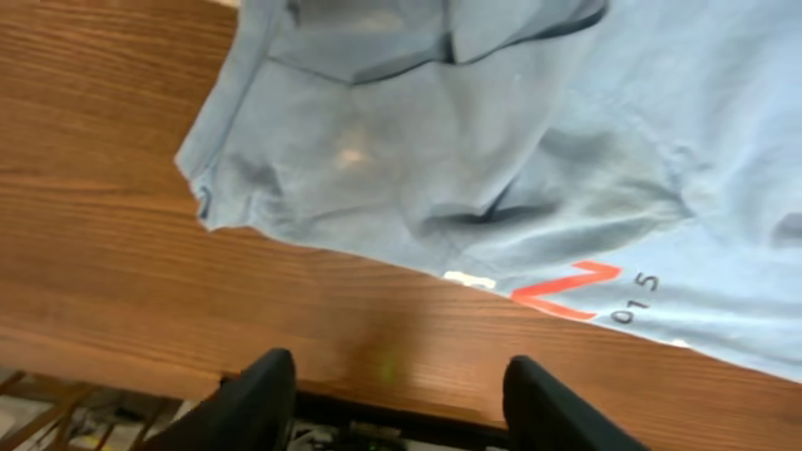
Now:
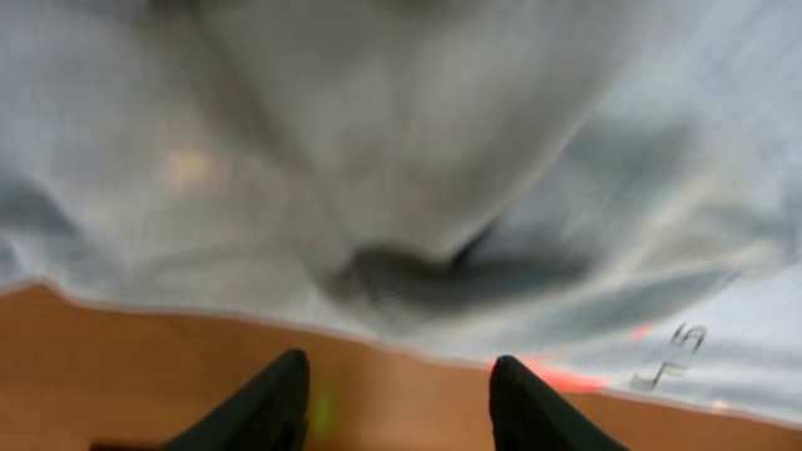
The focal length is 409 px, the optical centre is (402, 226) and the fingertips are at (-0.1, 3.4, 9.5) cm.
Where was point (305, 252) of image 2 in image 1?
[404, 208]
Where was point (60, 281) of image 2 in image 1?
[261, 227]
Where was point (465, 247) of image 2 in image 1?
[495, 203]
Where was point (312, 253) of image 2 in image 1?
[408, 209]
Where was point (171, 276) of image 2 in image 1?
[323, 223]
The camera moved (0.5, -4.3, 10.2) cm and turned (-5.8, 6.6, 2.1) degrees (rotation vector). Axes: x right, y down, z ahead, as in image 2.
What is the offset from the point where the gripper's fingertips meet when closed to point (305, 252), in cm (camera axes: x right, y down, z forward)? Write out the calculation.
In image 1: (404, 208)
Lens distortion: small
Without the rotation = (404, 208) rotated by (5.8, -6.6, -2.1) degrees = (355, 167)
Disparity in y = 167 - 252 = -85 px
Pixels from centre = 167 - 226 = -59 px
Depth = (focal length * move down - pixels from centre * move ahead) / disparity = (409 * (-4.3) - (-59) * 10.2) / (-85) = (-1758.7 - (-601.8)) / (-85) = -1156.9 / (-85) = 13.6 cm
Right of the camera = (x - centre x) * depth / focal length = (305 - 402) * 13.6 / 409 = -3.2 cm
Down from the camera = (y - centre y) * depth / focal length = (252 - 226) * 13.6 / 409 = 0.9 cm
From the fingertips = (right, down, depth) - fingertips = (-3.2, 0.9, 13.6) - (-0.1, 3.4, 9.5) = (-3.1, -2.5, 4.1) cm
Between the fingers? no
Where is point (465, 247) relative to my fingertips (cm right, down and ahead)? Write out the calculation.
In image 1: (495, 203)
Lens distortion: small
Without the rotation = (495, 203) rotated by (5.8, -6.6, -2.1) degrees = (446, 159)
Disparity in y = 159 - 247 = -88 px
Pixels from centre = 159 - 226 = -67 px
Depth = (focal length * move down - pixels from centre * move ahead) / disparity = (409 * (-4.3) - (-67) * 10.2) / (-88) = (-1758.7 - (-683.4)) / (-88) = -1075.3 / (-88) = 12.2 cm
Right of the camera = (x - centre x) * depth / focal length = (465 - 402) * 12.2 / 409 = 1.9 cm
Down from the camera = (y - centre y) * depth / focal length = (247 - 226) * 12.2 / 409 = 0.6 cm
From the fingertips = (right, down, depth) - fingertips = (1.9, 0.6, 12.2) - (-0.1, 3.4, 9.5) = (2.0, -2.8, 2.7) cm
Between the fingers? no
